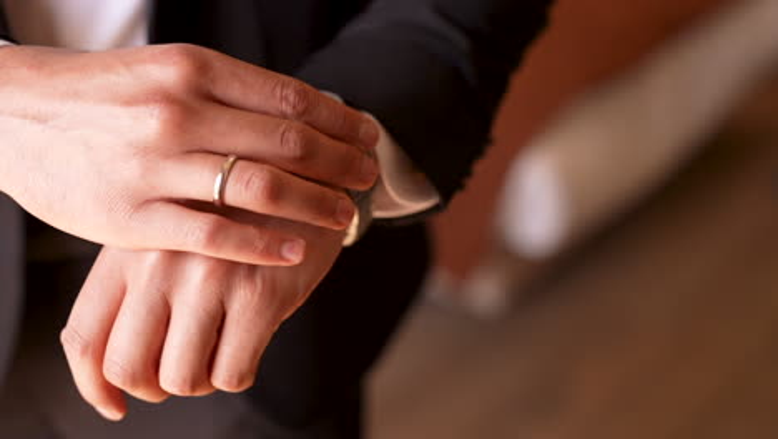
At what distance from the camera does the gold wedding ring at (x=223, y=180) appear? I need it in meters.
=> ~0.465 meters
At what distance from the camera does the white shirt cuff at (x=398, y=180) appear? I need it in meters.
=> ~0.561 meters
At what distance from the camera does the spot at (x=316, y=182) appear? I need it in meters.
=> ~0.496 meters
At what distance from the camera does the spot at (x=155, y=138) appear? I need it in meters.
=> ~0.466 meters
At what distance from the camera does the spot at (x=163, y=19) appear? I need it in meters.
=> ~0.533 meters
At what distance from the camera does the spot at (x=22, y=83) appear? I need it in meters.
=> ~0.475 meters
